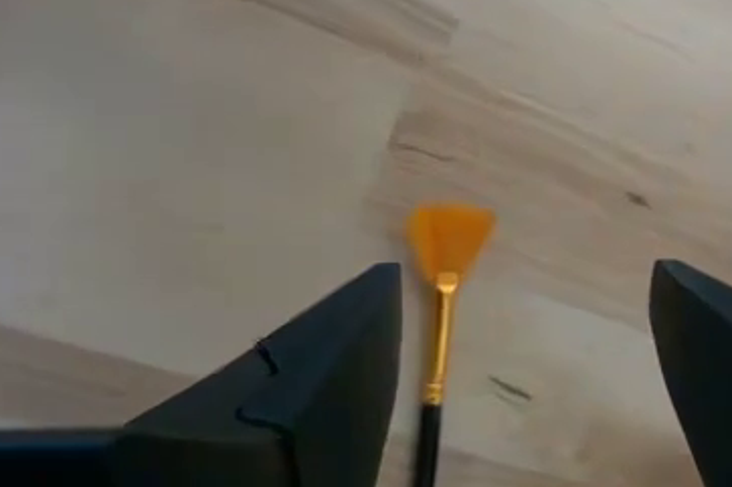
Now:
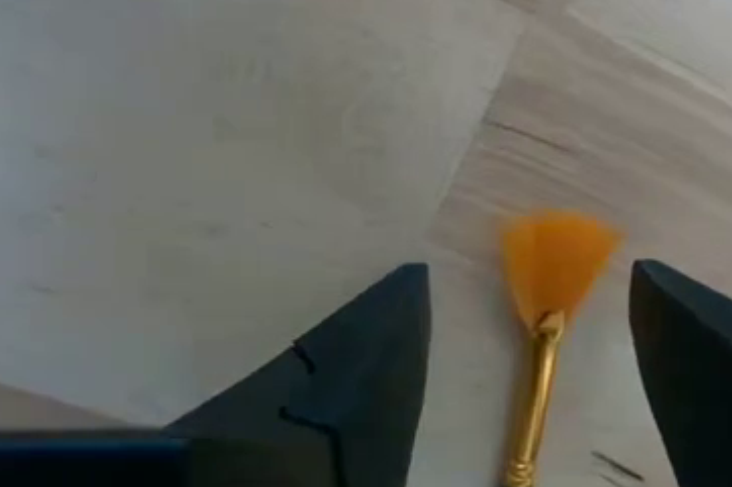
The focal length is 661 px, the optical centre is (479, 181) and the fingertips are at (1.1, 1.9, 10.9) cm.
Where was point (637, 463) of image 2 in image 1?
[525, 385]
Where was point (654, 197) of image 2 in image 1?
[517, 189]
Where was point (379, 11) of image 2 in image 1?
[310, 73]
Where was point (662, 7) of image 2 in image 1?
[515, 57]
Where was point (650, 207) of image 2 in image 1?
[514, 196]
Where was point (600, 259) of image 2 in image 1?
[483, 235]
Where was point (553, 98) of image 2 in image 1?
[437, 124]
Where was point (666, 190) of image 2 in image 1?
[526, 184]
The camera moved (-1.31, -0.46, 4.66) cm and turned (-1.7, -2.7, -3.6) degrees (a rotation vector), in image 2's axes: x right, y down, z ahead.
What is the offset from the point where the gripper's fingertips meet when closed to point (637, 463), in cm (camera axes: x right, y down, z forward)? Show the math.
Match in image 1: (525, 385)
Lens distortion: small
Corrected for the turn = (525, 385) rotated by (1.7, 2.7, 3.6) degrees = (544, 368)
Disparity in y = 368 - 463 = -95 px
Pixels from centre = 368 - 181 = 187 px
Depth = (focal length * move down - pixels from centre * move ahead) / disparity = (661 * (-0.46) - 187 * 4.66) / (-95) = (-304.06 - 871.42) / (-95) = -1175.48 / (-95) = 12.4 cm
Right of the camera = (x - centre x) * depth / focal length = (637 - 479) * 12.4 / 661 = 3.0 cm
Down from the camera = (y - centre y) * depth / focal length = (463 - 181) * 12.4 / 661 = 5.3 cm
From the fingertips = (right, down, depth) - fingertips = (3.0, 5.3, 12.4) - (1.1, 1.9, 10.9) = (1.9, 3.4, 1.5) cm
Would the fingertips close on that exact spot? no
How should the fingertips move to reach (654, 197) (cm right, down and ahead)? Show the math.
Match in image 1: (517, 189)
Lens distortion: small
Corrected for the turn = (517, 189) rotated by (1.7, 2.7, 3.6) degrees = (548, 173)
Disparity in x = 548 - 654 = -106 px
Pixels from centre = 548 - 479 = 69 px
Depth = (focal length * move right - pixels from centre * move ahead) / disparity = (661 * (-1.31) - 69 * 4.66) / (-106) = (-865.91 - 321.54) / (-106) = -1187.45 / (-106) = 11.2 cm
Right of the camera = (x - centre x) * depth / focal length = (654 - 479) * 11.2 / 661 = 3.0 cm
Down from the camera = (y - centre y) * depth / focal length = (197 - 181) * 11.2 / 661 = 0.3 cm
From the fingertips = (right, down, depth) - fingertips = (3.0, 0.3, 11.2) - (1.1, 1.9, 10.9) = (1.9, -1.6, 0.3) cm
Would the fingertips close on that exact spot? maybe
